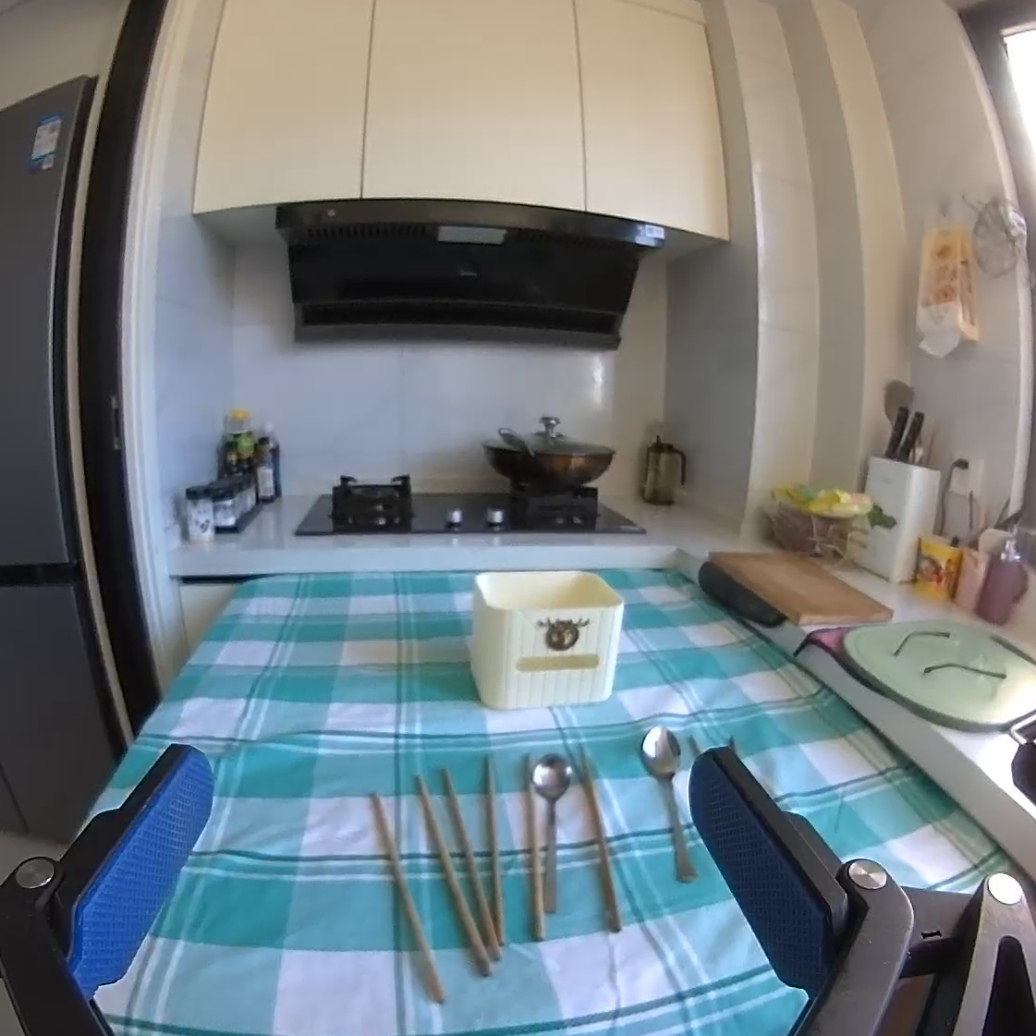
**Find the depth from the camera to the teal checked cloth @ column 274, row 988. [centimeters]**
Roughly 28.9 cm.

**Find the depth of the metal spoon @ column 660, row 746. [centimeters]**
Roughly 53.5 cm.

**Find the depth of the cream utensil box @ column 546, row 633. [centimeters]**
Roughly 61.1 cm.

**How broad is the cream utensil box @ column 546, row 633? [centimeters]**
Roughly 16.6 cm.

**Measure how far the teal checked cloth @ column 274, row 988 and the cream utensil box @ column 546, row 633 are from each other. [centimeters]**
Roughly 44.1 cm.

